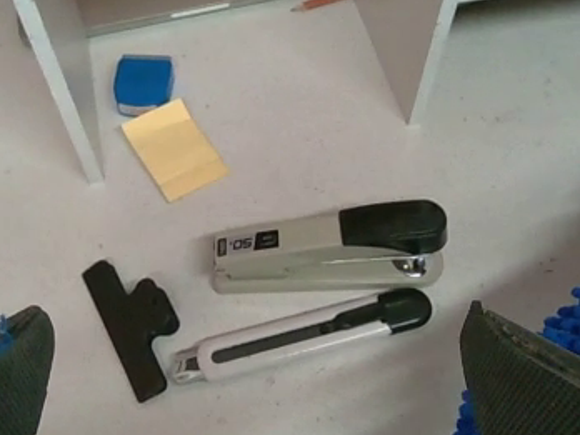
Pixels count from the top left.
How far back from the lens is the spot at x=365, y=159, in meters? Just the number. 0.494
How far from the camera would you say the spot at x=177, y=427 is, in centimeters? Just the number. 38.4
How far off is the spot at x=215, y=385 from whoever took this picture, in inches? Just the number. 15.7
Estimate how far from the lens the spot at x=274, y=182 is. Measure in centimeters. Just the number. 48.1
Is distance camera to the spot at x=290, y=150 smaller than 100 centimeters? Yes
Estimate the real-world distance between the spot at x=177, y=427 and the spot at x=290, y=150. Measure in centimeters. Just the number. 21.9
